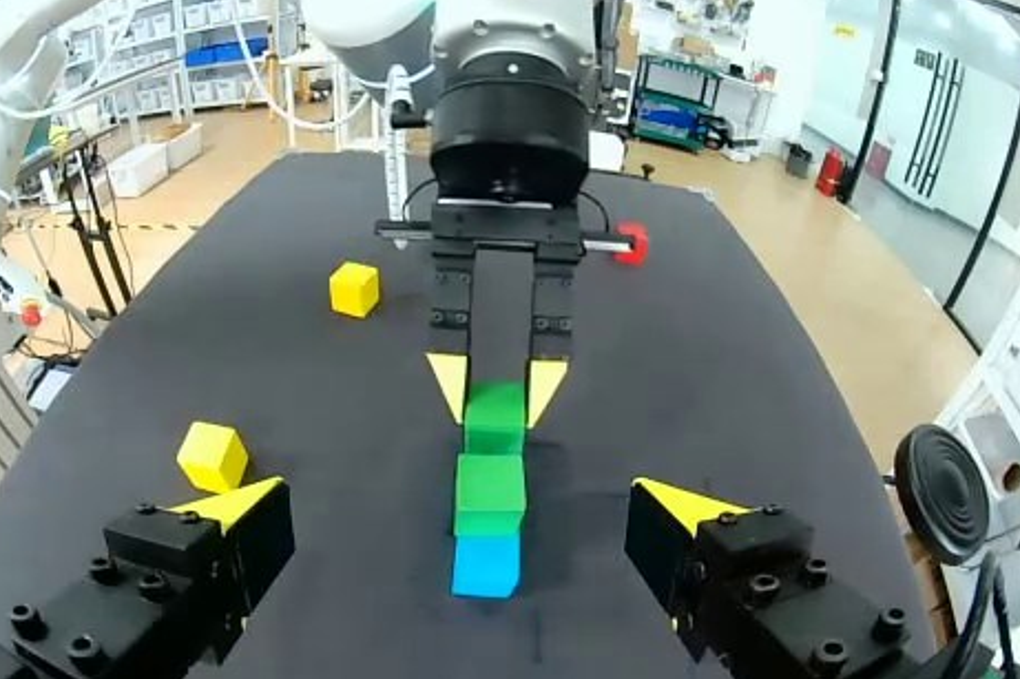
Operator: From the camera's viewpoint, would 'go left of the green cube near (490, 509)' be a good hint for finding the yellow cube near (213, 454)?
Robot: Yes
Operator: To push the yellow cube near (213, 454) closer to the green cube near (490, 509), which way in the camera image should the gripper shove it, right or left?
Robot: Right
